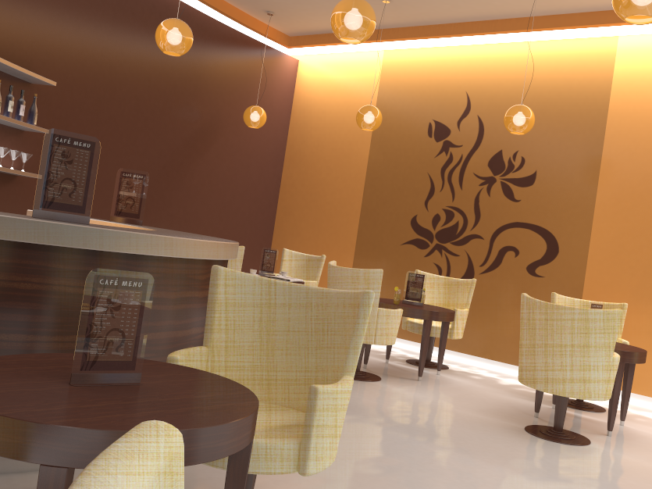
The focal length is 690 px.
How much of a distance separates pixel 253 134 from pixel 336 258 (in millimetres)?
2088

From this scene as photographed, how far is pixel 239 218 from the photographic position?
971 centimetres

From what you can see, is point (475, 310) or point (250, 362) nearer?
point (250, 362)

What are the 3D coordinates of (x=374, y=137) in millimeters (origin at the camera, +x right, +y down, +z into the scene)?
(656, -1443, 9327)

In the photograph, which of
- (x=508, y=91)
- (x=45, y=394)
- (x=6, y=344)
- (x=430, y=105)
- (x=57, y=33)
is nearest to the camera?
(x=45, y=394)

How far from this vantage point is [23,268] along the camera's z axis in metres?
2.97

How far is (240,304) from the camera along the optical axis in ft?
9.90

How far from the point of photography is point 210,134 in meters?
9.07

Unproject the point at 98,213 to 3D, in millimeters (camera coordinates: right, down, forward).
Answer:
(-2486, -339, 7662)

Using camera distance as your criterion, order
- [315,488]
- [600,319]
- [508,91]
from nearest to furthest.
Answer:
[315,488], [600,319], [508,91]

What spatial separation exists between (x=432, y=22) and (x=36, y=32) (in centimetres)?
444

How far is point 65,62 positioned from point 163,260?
4305mm

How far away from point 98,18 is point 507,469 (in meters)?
5.94

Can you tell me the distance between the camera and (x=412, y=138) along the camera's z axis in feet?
29.4

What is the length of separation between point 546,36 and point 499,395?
163 inches

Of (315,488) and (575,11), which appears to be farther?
(575,11)

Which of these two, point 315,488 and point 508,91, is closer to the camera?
point 315,488

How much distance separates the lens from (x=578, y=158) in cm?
760

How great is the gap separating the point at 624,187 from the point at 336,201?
3830mm

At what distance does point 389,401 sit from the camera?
18.1ft

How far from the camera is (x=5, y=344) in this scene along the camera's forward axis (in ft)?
9.71

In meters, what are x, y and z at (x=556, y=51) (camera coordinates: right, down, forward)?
(2.65, -2.22, 7.86)

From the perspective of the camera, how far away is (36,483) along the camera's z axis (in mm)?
2982
